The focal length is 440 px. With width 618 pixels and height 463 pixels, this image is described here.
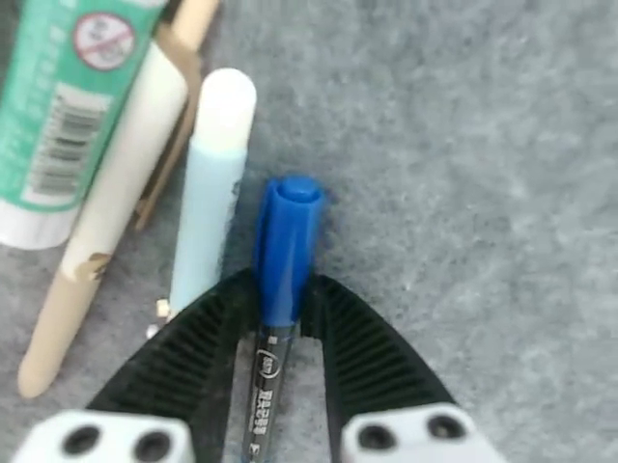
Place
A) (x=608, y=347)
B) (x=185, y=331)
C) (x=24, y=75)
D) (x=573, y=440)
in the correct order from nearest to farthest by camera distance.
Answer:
(x=24, y=75) < (x=185, y=331) < (x=608, y=347) < (x=573, y=440)

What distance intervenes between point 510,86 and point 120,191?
83 mm

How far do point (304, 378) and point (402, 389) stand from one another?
5.5 centimetres

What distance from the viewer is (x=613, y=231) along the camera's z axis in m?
0.10

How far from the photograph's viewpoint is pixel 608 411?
133 mm

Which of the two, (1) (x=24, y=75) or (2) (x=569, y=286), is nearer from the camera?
(1) (x=24, y=75)

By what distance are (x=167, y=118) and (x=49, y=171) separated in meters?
0.02

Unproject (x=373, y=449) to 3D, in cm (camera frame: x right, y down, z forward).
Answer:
(1.2, 3.7, 7.4)

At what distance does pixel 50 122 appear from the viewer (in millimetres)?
77

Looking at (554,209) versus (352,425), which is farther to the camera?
(554,209)

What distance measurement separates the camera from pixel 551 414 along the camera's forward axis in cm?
13.5

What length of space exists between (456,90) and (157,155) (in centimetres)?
6.3

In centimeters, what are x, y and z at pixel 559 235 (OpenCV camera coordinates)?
(5.9, 0.2, 10.1)

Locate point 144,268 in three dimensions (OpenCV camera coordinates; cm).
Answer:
(-4.2, 1.1, 11.7)

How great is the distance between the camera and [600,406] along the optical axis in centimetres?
13.2

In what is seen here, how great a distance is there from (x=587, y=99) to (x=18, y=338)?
0.536ft

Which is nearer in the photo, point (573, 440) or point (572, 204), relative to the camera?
point (572, 204)

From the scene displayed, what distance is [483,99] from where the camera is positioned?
0.09 m

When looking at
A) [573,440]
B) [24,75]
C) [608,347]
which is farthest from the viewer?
[573,440]

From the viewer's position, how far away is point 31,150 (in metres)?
0.08

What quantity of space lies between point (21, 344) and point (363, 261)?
0.11m

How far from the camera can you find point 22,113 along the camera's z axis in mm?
76

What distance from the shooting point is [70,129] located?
0.08m
